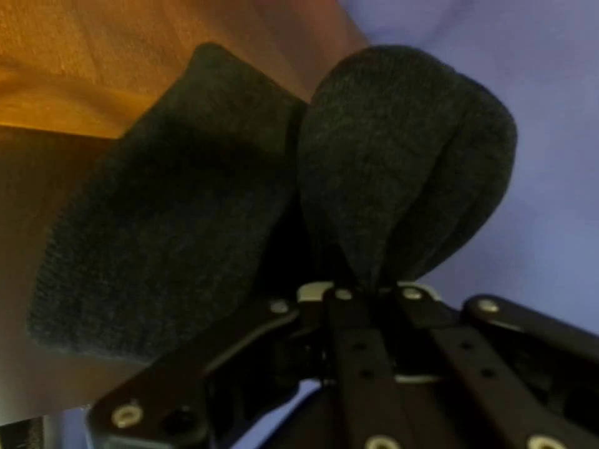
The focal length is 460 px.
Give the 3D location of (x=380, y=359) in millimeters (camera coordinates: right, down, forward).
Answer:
(16, 28, 95)

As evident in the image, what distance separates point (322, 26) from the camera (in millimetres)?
441

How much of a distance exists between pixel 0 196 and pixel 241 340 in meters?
0.13

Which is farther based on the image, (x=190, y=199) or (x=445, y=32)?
(x=445, y=32)

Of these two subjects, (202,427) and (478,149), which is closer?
(202,427)

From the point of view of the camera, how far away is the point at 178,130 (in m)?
0.14

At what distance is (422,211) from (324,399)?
79 mm

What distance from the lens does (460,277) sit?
0.43 meters

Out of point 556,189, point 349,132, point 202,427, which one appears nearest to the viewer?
point 202,427

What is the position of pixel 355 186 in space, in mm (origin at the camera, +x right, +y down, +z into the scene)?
(17, -12, 141)

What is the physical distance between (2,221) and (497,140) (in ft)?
0.64

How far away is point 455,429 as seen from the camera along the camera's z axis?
0.280ft

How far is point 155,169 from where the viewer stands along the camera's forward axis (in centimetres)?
14.0

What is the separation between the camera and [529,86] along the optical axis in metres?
0.39

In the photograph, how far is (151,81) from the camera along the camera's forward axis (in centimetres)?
22.5

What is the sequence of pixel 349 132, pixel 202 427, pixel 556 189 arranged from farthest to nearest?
pixel 556 189 > pixel 349 132 > pixel 202 427

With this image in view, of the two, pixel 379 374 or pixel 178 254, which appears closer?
pixel 379 374

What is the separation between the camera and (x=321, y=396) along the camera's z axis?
9.3cm

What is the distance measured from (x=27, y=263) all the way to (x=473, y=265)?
0.36 m

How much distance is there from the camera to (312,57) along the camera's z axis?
37.4 centimetres

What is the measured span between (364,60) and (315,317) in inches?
3.22

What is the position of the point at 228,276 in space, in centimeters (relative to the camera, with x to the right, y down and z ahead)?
(-2.3, 1.7, 14.6)

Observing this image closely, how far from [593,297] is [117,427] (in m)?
0.38
